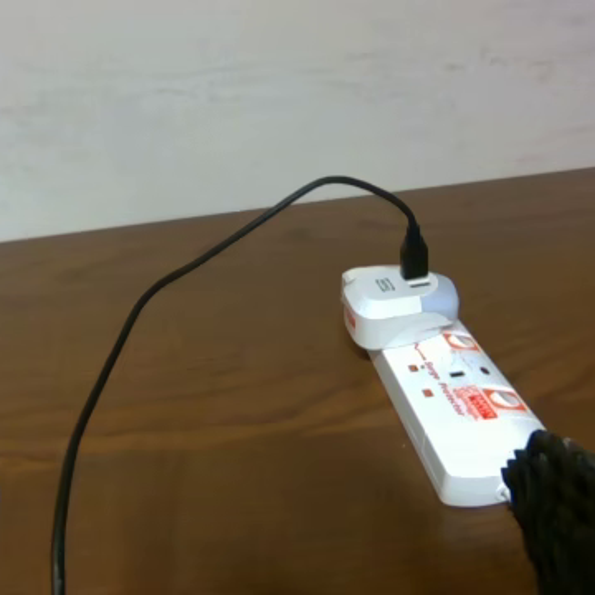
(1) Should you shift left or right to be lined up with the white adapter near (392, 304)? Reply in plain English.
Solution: That's right.
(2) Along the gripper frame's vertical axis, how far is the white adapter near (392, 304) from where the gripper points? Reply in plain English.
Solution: It's 7.9 centimeters down.
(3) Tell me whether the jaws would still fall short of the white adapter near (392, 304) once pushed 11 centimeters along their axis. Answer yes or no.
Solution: yes
